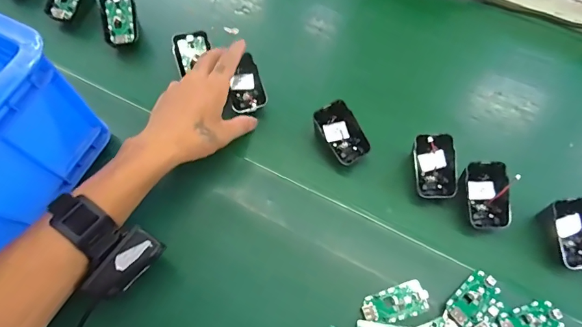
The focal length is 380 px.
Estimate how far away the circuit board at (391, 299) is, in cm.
37.1
